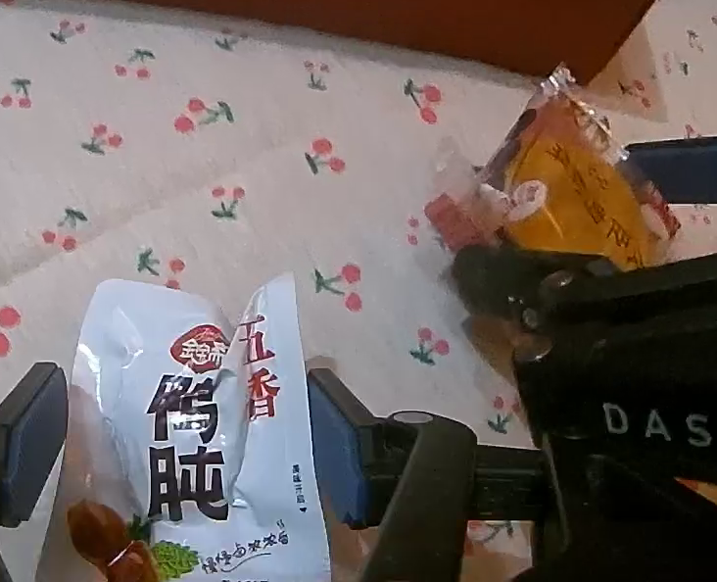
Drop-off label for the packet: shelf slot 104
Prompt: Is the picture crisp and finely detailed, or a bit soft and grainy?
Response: The picture is a bit soft and grainy.

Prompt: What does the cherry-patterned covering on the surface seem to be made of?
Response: It seems to be made of fabric.

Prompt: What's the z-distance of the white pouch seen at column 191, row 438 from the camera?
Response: approximately 143 millimeters

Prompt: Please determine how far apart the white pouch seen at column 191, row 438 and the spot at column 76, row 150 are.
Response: approximately 108 millimeters

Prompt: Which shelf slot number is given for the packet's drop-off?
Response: The packet should go to shelf slot 104.

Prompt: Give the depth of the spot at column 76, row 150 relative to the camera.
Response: approximately 205 millimeters

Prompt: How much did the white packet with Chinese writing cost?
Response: The photo doesn't show what the packet cost, so I can't tell.

